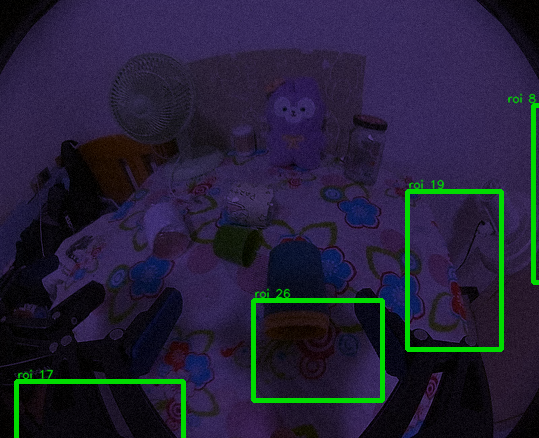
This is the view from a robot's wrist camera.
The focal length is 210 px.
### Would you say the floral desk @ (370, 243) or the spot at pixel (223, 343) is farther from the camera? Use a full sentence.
Checking the floral desk @ (370, 243) against the spot at pixel (223, 343), the farther from the camera turns out to be the floral desk @ (370, 243).

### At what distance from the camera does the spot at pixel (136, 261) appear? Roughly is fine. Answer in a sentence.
The distance from the camera to the spot at pixel (136, 261) comes out to 303 millimeters.

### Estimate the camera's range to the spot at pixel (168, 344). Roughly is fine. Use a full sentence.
The spot at pixel (168, 344) is at a depth of 206 millimeters.

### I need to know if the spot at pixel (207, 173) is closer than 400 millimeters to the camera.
nope

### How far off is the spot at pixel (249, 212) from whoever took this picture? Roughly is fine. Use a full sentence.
The camera sees the spot at pixel (249, 212) at a depth of 303 millimeters.

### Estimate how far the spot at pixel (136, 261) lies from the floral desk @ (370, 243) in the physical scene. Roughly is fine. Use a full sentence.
Measured in 3D, the distance from the floral desk @ (370, 243) to the spot at pixel (136, 261) is 388 millimeters.

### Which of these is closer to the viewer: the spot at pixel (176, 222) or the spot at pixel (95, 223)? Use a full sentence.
The spot at pixel (176, 222) and the spot at pixel (95, 223) differ in depth, and the closer of them is the spot at pixel (176, 222).

